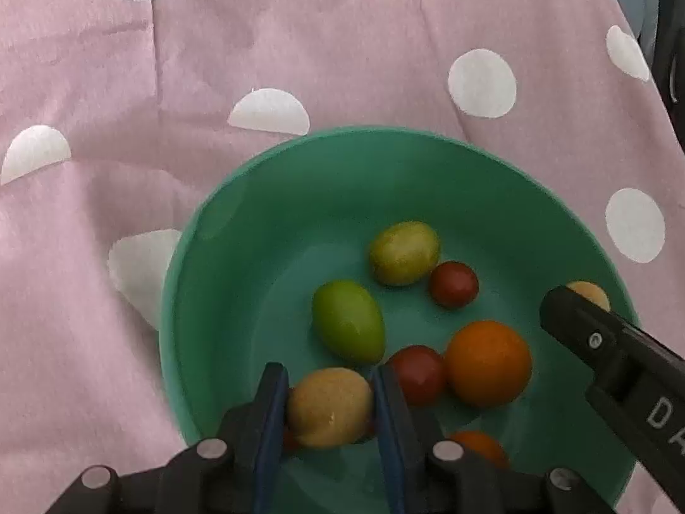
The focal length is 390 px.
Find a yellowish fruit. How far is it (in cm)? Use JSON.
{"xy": [329, 407], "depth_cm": 10.7}
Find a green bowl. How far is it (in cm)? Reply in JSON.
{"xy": [233, 220], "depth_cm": 16.2}
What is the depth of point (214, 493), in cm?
6.7
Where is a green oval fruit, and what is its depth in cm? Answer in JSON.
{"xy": [348, 319], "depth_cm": 17.9}
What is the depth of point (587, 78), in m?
0.28
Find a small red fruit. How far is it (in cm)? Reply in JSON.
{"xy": [454, 283], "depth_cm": 21.2}
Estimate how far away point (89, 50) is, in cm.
21.4
